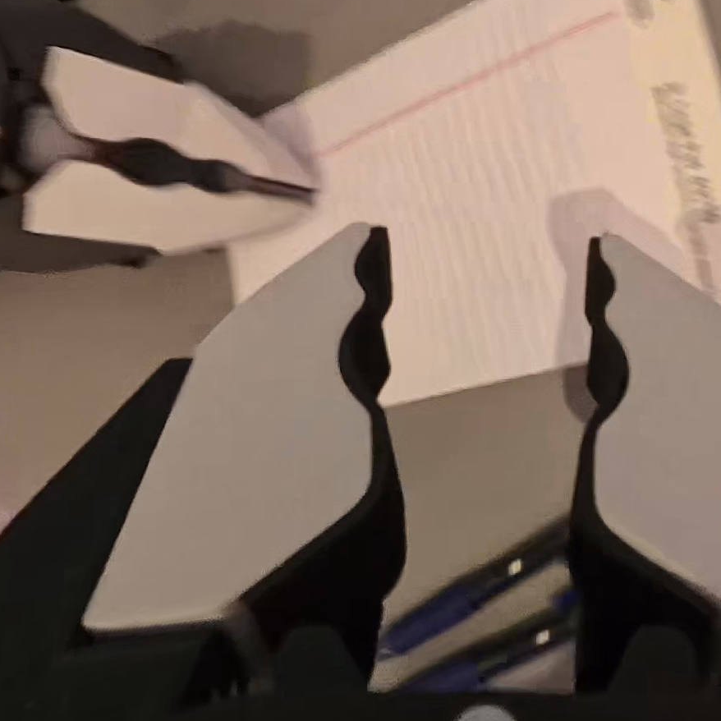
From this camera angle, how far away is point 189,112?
0.239 meters

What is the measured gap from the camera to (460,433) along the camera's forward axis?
226mm

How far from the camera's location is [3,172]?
9.53 inches

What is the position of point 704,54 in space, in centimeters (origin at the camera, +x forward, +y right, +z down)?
(16.4, 9.8, -8.7)

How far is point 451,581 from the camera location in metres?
0.233

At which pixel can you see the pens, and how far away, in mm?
(452, 606), 220 mm

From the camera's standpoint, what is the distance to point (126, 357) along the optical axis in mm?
354

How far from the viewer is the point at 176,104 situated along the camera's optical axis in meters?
0.238

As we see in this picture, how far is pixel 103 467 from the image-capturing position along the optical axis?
8.3 cm

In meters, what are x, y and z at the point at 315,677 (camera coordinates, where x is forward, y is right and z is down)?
(0.061, -0.003, 0.026)

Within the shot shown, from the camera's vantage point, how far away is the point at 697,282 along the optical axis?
6.71 inches
